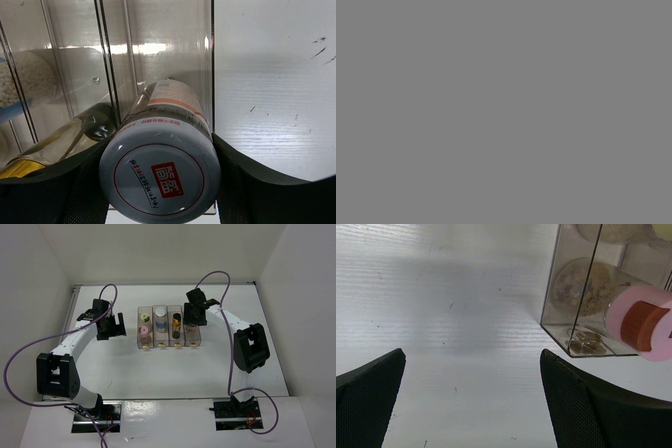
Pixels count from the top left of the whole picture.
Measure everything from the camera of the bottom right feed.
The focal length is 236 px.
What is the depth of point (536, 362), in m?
0.276
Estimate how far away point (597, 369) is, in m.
0.299
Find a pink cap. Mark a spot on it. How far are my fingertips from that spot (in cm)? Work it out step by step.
Where the fingertips would meet: pixel (470, 351), depth ≈ 14.9 cm
Pink cap: pixel (642, 323), depth ≈ 14.6 cm
Ahead = object depth - fingertip depth = 14.6 - 14.9 = -0.3 cm
Right of the fingertips ≈ 10.7 cm
Down from the fingertips ≈ -1.8 cm
Distance = sqrt(ahead^2 + right^2 + down^2) = sqrt((-0.3)^2 + 10.7^2 + (-1.8)^2) = 10.9 cm
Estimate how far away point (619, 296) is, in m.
0.165
